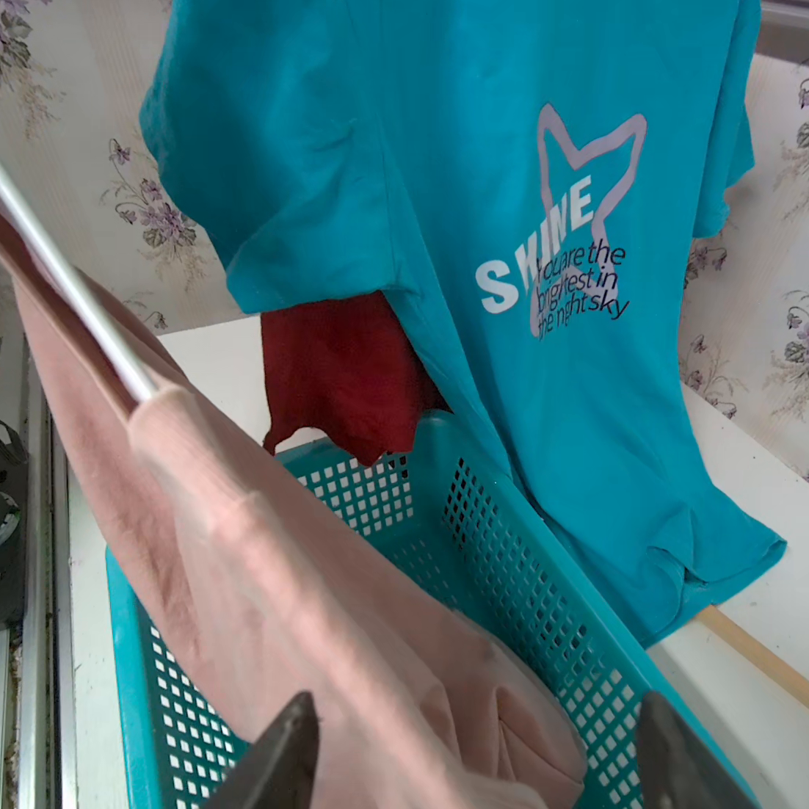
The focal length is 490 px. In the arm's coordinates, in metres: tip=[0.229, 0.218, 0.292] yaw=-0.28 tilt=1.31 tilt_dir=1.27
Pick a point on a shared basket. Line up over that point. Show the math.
Shared basket: pixel (525, 579)
Where the gripper would land: below the picture
Offset right in the picture ≈ 0.057 m
Offset up in the picture ≈ 0.170 m
Picture right, in the arm's axes = (cos(yaw), sin(yaw)) = (cos(-0.28), sin(-0.28)) = (0.961, -0.276)
Picture up, in the arm's axes = (-sin(yaw), cos(yaw)) = (0.276, 0.961)
Move = offset right × picture right + offset up × picture up = 0.057 × (0.961, -0.276) + 0.170 × (0.276, 0.961) = (0.102, 0.148) m
New position = tip + move = (0.229, 0.218) + (0.102, 0.148) = (0.331, 0.366) m
Distance to move = √(0.102² + 0.148²) = 0.180 m
Already lined up (within 0.02 m)? 0.180 ≥ 0.02, so no
